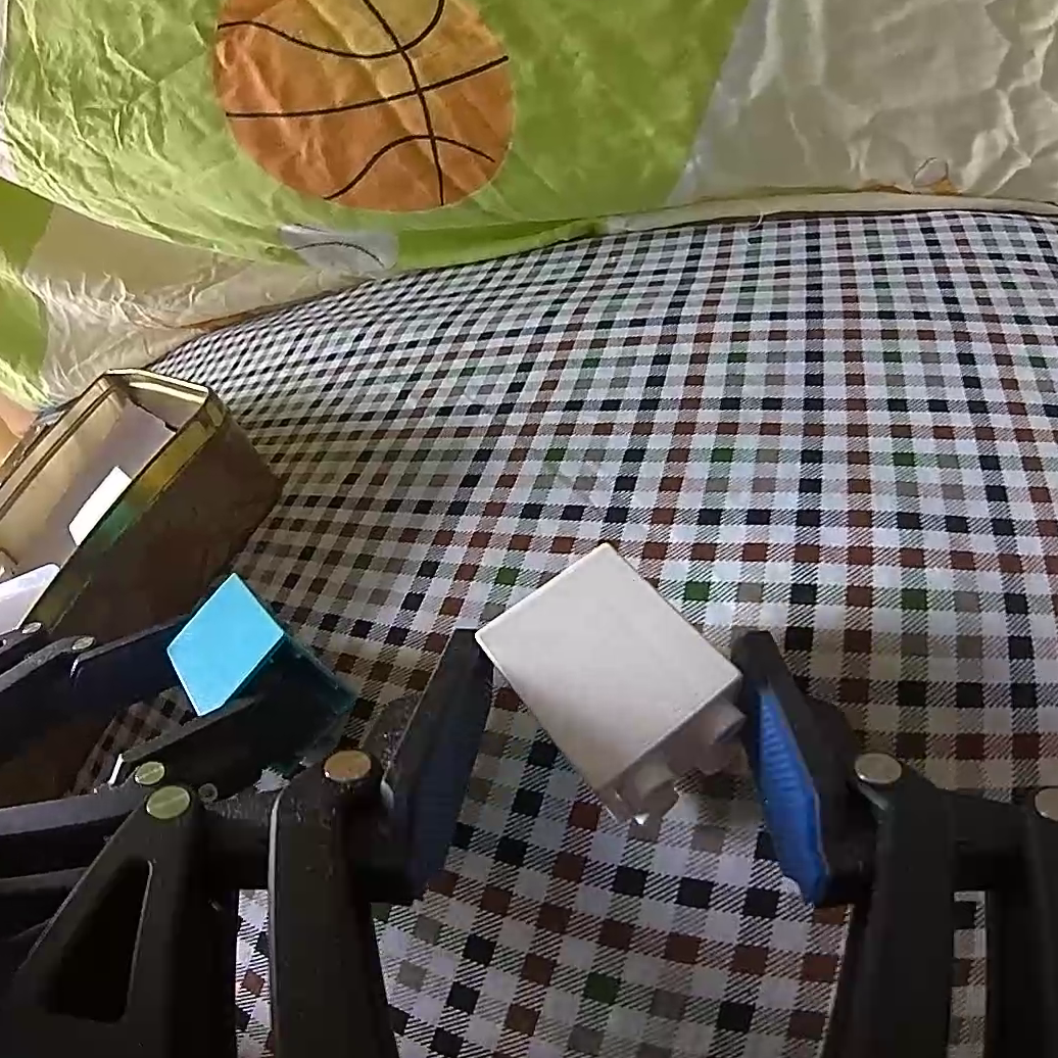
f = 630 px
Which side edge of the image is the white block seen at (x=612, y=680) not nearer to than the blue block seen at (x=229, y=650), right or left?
left
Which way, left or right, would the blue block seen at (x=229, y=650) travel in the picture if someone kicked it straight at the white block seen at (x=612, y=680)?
right
